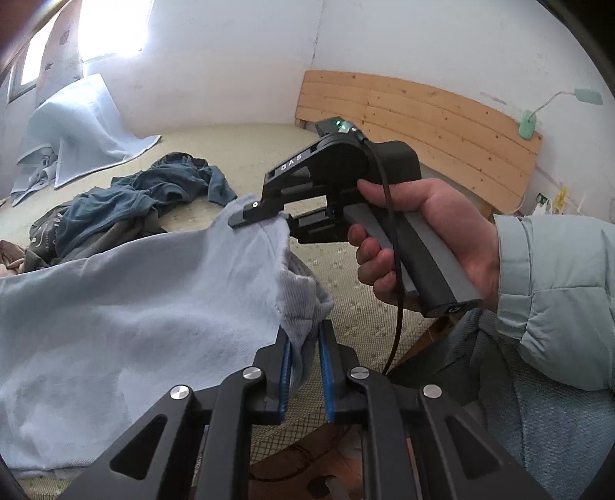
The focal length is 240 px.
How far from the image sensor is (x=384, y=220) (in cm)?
16.2

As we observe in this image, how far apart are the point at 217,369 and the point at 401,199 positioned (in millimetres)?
181

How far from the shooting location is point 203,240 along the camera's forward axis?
0.227 meters

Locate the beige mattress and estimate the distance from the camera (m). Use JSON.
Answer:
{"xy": [365, 292], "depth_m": 0.311}

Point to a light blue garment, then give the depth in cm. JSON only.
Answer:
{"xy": [127, 307], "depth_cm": 16.9}

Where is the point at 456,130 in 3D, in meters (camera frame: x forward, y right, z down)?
(0.734, 0.656, -0.580)

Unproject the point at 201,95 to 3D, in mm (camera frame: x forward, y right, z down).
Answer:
(1022, -599, -998)

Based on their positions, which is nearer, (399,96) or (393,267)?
(393,267)

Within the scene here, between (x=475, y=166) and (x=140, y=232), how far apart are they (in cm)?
110.9

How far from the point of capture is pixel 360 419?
62mm

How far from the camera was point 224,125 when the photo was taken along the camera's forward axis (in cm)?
119.4

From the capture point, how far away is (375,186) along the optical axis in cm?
15.7

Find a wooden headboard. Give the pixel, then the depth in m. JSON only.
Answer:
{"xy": [415, 127], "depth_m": 0.880}

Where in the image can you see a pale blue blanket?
(77, 127)

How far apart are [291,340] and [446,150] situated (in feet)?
3.581

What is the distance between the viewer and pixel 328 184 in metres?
0.174

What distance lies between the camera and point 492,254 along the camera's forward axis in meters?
0.119

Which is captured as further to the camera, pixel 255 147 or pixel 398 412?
pixel 255 147

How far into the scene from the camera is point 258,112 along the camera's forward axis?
4.286 feet

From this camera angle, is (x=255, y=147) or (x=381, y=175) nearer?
(x=381, y=175)

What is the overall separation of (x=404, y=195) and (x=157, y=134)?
143.1cm
